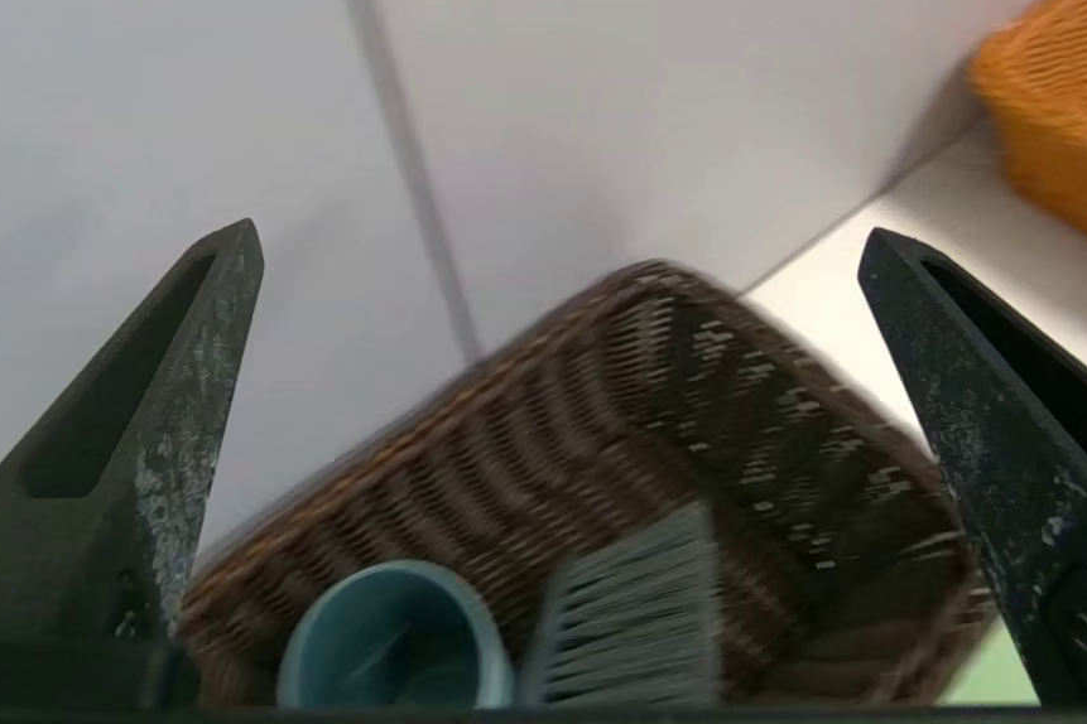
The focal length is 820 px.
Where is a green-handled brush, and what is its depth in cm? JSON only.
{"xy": [628, 631], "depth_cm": 30.7}
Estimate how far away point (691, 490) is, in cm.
40.6
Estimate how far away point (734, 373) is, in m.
0.36
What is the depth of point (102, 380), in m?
0.09
